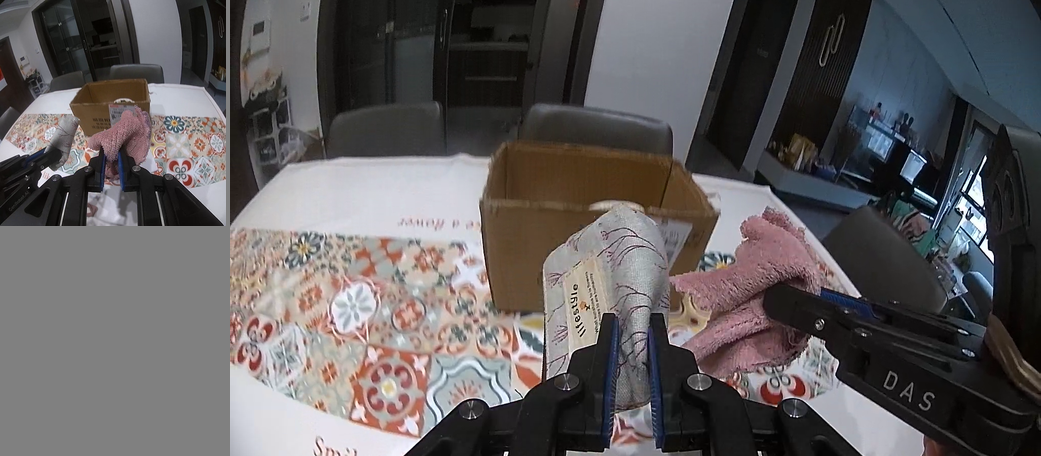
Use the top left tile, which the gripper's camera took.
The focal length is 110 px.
- the point at column 192, row 64 minus the point at column 84, row 99 depth (centimeters): 205.2
- relative depth the point at column 74, row 157 wrt the point at column 126, row 209 (centimeters): 14.9
- nearer to lens (the point at column 90, row 28 / the point at column 180, row 98): point at column 180, row 98
- the point at column 99, row 31 depth (centimeters): 283.6
- the point at column 74, row 157 distance from the point at column 99, row 31 (centimeters): 386.6
- dist the point at column 126, row 209 to the point at column 180, row 98 (centimeters): 53.1
